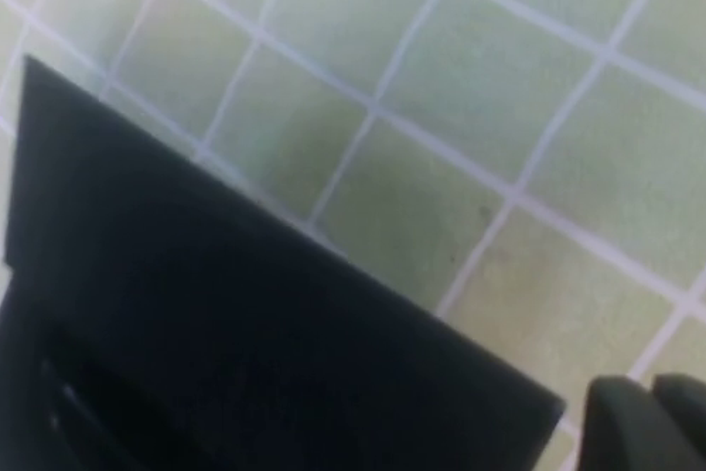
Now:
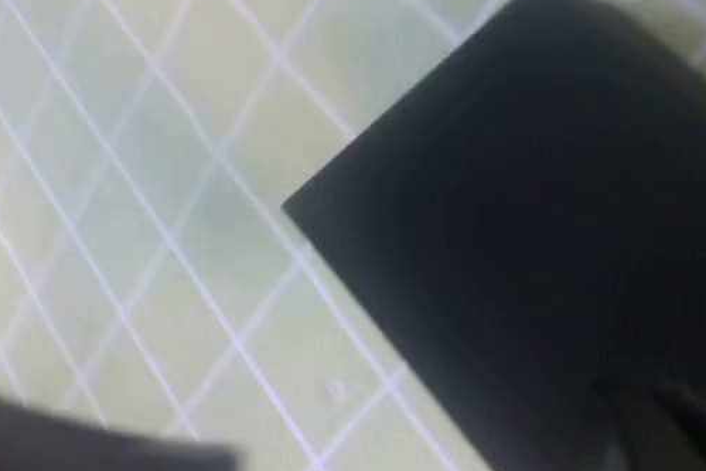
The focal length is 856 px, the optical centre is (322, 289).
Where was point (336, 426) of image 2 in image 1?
out of view
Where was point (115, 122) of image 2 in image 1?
out of view
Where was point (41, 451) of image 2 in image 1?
out of view
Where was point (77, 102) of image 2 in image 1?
out of view
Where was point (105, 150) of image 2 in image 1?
out of view
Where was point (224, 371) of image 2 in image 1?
out of view
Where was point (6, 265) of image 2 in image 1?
out of view
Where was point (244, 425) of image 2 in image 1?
out of view
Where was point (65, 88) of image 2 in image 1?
out of view
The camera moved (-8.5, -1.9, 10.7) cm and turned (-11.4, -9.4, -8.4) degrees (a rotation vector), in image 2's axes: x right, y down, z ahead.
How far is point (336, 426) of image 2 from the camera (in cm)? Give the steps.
In image 1: out of view, so can't triangulate
Depth by eye ~ 27.1 cm
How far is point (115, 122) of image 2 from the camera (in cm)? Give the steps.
In image 1: out of view, so can't triangulate
Depth by eye ~ 35.1 cm
